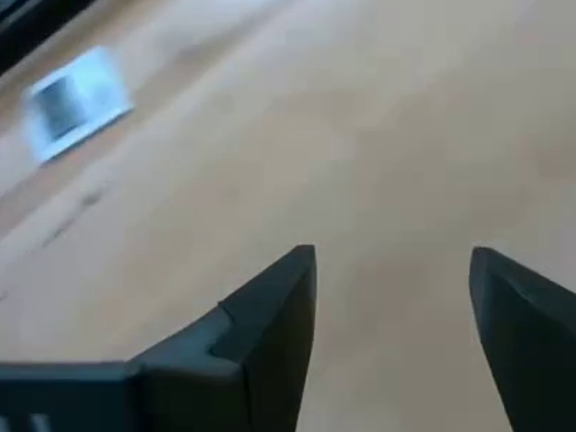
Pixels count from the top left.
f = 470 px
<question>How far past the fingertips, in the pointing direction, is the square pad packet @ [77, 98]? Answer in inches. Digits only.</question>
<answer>6.7</answer>
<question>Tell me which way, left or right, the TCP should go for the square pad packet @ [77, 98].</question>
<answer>left</answer>
